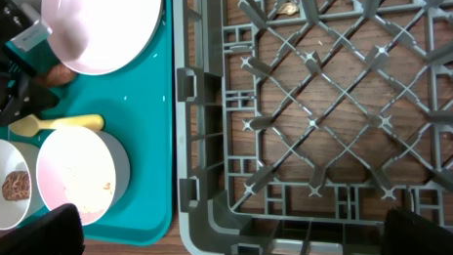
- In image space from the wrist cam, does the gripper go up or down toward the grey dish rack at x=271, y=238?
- Down
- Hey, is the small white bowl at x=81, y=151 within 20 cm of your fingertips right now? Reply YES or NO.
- NO
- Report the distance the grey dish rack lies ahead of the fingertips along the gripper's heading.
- Around 13.7 cm
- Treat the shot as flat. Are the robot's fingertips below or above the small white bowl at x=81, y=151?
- Below
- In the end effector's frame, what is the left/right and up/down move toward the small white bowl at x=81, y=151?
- Left: 19.3 cm / down: 14.9 cm
